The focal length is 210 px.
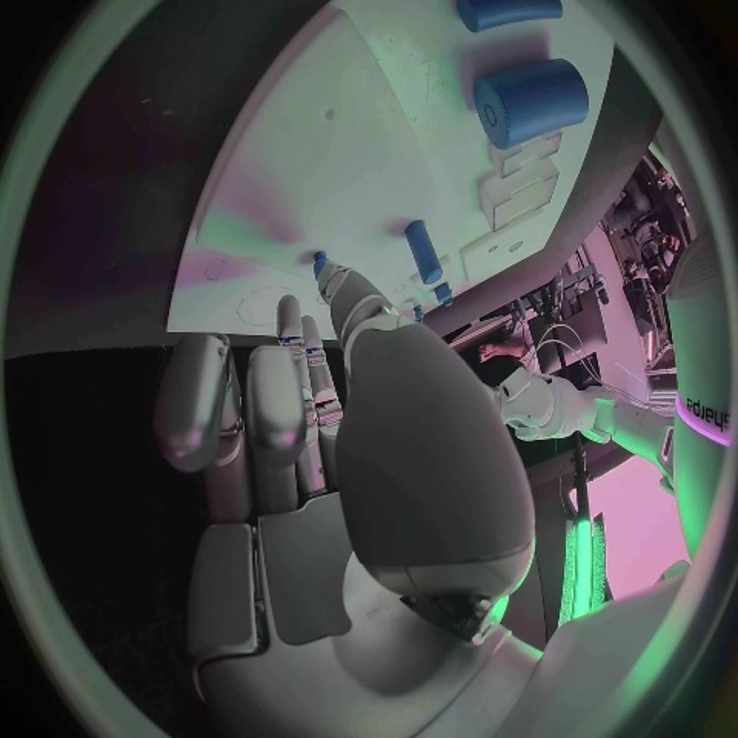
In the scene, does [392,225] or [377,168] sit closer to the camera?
[377,168]

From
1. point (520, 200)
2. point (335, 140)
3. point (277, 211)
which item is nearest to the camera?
point (335, 140)

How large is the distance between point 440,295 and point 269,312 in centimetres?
22.0

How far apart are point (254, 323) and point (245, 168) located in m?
0.159

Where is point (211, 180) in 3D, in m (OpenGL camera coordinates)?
(-0.076, 0.075, -0.070)

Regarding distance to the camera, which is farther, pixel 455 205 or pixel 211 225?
pixel 455 205

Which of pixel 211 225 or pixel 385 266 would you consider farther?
pixel 385 266

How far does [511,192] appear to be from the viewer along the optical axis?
116mm

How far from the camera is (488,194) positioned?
5.00 inches

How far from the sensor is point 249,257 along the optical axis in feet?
0.401

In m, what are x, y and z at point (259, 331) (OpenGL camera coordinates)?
(-0.126, 0.036, -0.230)

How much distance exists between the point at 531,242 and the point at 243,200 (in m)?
0.360

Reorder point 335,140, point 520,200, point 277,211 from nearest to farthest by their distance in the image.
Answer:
1. point 335,140
2. point 277,211
3. point 520,200

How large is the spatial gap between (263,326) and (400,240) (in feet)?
0.548

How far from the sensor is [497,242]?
0.664 ft

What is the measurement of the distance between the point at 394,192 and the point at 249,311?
15.9 centimetres

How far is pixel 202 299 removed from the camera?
0.139 m

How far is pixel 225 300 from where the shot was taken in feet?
0.513

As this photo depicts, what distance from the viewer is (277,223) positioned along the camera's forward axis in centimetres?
10.8

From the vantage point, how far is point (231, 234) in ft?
0.323

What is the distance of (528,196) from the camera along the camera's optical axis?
0.398 ft

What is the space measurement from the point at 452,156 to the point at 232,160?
0.129 meters

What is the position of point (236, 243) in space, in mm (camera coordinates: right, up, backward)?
(-80, 63, -106)
